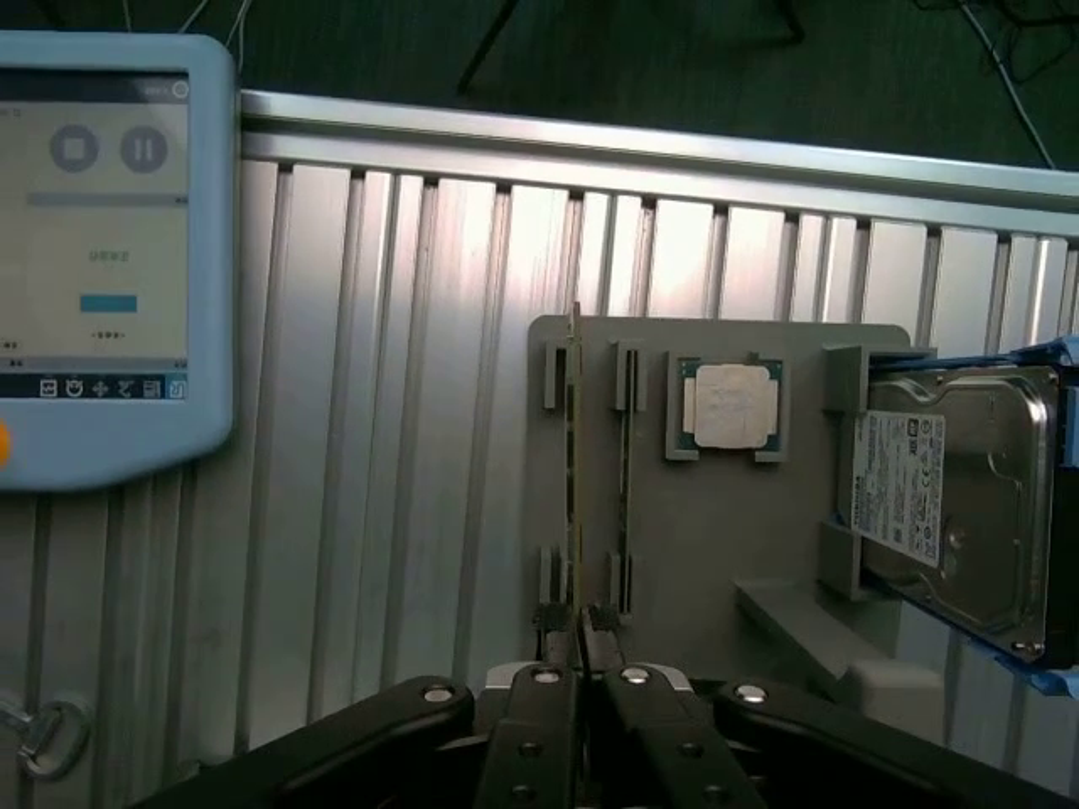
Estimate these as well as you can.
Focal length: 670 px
Q: Which is closer: the hard drive, the screen?
(A) the hard drive
(B) the screen
A: (A) the hard drive
Q: the depth at the two-bar pause sign?
(A) 0.33 m
(B) 0.16 m
A: (A) 0.33 m
Q: Does the two-bar pause sign stretch wider than 0.04 m?
(A) Yes
(B) No
A: (B) No
